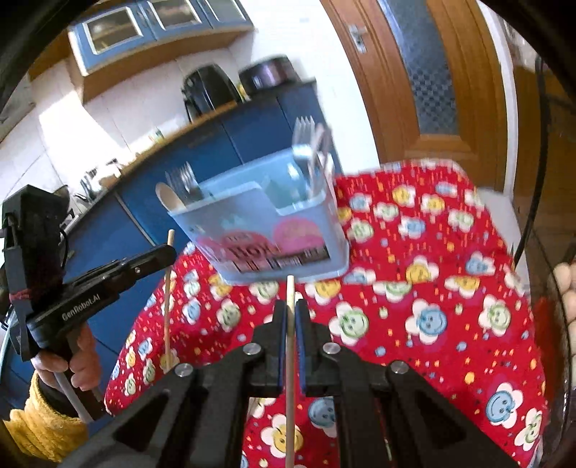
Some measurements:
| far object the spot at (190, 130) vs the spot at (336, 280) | the spot at (190, 130) |
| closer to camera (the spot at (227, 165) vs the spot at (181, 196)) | the spot at (181, 196) |
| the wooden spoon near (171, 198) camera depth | 25.4cm |
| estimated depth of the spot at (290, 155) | 22.8cm |
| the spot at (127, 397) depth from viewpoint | 21.2cm |
